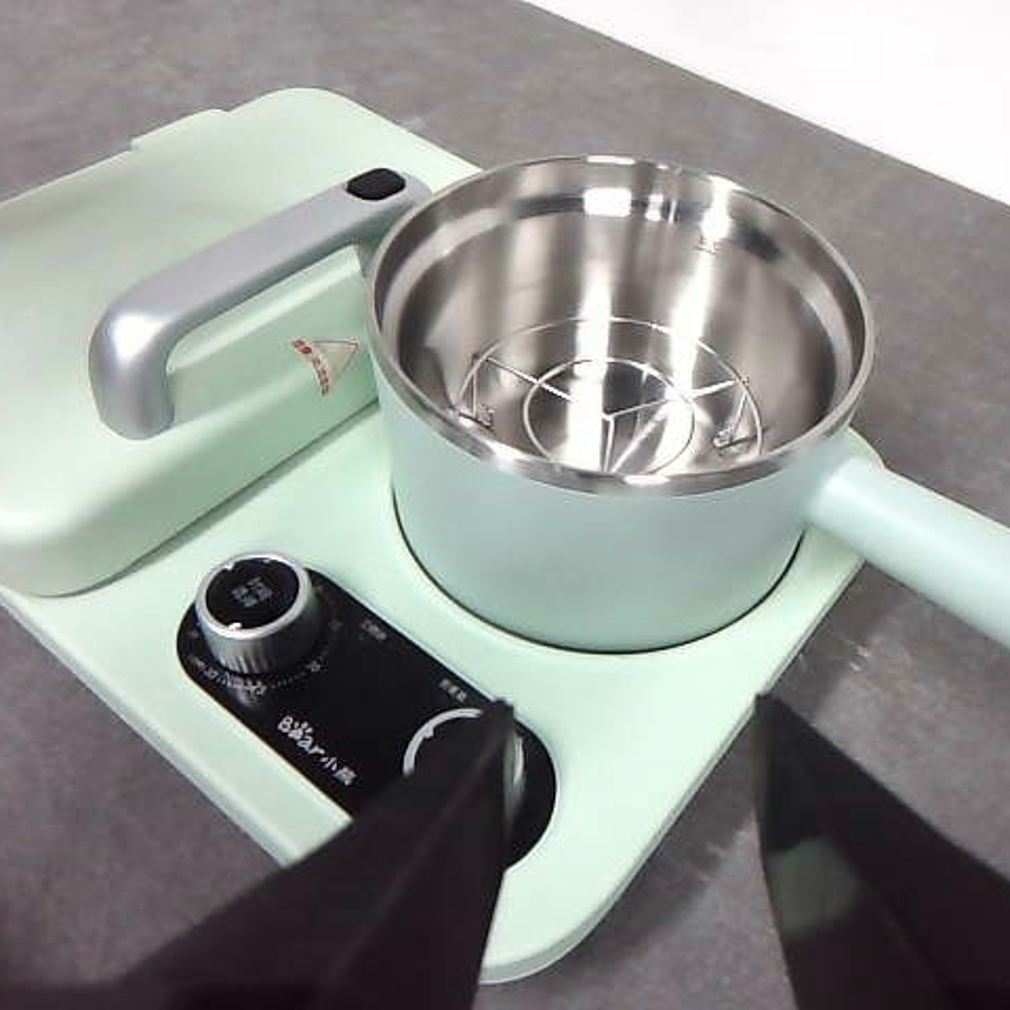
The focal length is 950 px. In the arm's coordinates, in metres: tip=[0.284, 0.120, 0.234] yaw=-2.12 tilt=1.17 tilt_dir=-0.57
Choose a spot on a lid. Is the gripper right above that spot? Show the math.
Lid: at (55, 499)
Spot straight below the gripper: below the picture
Offset right in the picture ≈ -0.167 m
Offset up in the picture ≈ 0.137 m
Picture right, in the arm's axes = (cos(yaw), sin(yaw)) = (cos(-2.12), sin(-2.12)) = (-0.522, -0.853)
Picture up, in the arm's axes = (-sin(yaw), cos(yaw)) = (0.853, -0.522)
Move = offset right · picture right + offset up · picture up = -0.167 · (-0.522, -0.853) + 0.137 · (0.853, -0.522) = (0.204, 0.071) m
Target = tip + move = (0.284, 0.120) + (0.204, 0.071) = (0.488, 0.191) m
Distance to move = √(0.204² + 0.071²) = 0.216 m
Lined up (within 0.02 m)? 0.216 ≥ 0.02, so no
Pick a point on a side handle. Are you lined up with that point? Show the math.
Side handle: at (177, 299)
Spot straight below the gripper: below the picture
Offset right in the picture ≈ -0.135 m
Offset up in the picture ≈ 0.181 m
Picture right, in the arm's axes = (cos(yaw), sin(yaw)) = (cos(-2.12), sin(-2.12)) = (-0.522, -0.853)
Picture up, in the arm's axes = (-sin(yaw), cos(yaw)) = (0.853, -0.522)
Move = offset right · picture right + offset up · picture up = -0.135 · (-0.522, -0.853) + 0.181 · (0.853, -0.522) = (0.225, 0.021) m
Target = tip + move = (0.284, 0.120) + (0.225, 0.021) = (0.509, 0.141) m
Distance to move = √(0.225² + 0.021²) = 0.226 m
Lined up (within 0.02 m)? 0.226 ≥ 0.02, so no
